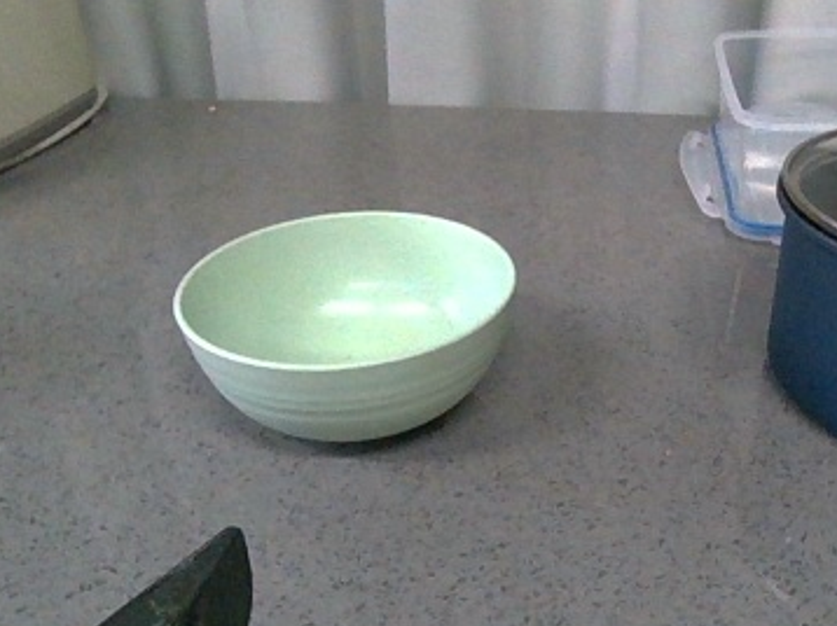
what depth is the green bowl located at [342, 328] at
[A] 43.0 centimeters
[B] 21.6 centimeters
A
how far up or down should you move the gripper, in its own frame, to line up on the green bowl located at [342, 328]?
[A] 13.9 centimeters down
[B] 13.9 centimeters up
A
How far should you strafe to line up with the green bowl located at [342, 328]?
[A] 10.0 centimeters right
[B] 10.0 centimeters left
B
